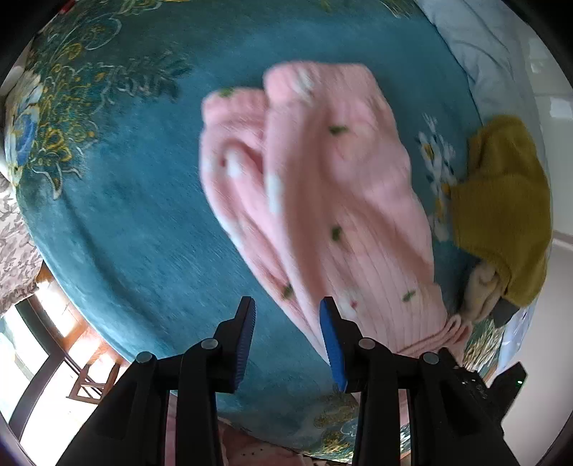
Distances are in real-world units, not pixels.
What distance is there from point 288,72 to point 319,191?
0.311ft

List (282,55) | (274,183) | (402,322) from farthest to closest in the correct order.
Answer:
(402,322), (282,55), (274,183)

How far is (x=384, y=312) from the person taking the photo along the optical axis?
0.670 feet

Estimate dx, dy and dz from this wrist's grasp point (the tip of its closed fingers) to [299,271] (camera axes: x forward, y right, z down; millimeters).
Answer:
(28, 10, -15)

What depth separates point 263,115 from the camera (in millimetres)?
140

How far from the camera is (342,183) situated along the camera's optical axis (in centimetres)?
18.1

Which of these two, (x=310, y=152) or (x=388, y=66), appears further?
(x=388, y=66)

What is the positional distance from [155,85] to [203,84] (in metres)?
0.05

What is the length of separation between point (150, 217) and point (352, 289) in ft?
0.62

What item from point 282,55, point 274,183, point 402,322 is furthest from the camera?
point 402,322

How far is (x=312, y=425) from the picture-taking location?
0.908 feet

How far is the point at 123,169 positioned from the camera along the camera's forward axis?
0.15 meters

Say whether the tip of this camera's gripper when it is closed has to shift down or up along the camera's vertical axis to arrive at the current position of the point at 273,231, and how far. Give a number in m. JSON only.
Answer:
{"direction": "up", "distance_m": 0.043}

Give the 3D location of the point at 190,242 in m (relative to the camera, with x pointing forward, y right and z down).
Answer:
(0.183, -0.083, -0.001)

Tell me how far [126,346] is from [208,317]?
0.11 meters

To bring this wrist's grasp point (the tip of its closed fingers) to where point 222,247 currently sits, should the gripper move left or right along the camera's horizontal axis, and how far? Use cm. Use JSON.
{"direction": "left", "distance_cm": 5.5}

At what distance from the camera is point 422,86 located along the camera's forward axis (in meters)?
0.21

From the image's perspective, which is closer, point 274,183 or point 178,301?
point 274,183

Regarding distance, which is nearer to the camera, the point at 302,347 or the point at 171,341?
the point at 171,341

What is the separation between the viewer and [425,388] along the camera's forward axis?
50 mm

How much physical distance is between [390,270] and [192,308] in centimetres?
19.1

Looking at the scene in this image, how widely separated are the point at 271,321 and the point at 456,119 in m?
0.40

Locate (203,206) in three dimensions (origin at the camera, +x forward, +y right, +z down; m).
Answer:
(0.181, -0.070, -0.032)

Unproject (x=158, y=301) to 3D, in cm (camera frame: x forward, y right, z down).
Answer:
(18.4, -12.2, 5.5)

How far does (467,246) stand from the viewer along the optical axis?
24.5 cm

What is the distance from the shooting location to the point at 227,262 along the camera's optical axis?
195 mm

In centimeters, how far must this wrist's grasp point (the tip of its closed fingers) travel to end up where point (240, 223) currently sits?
7.5
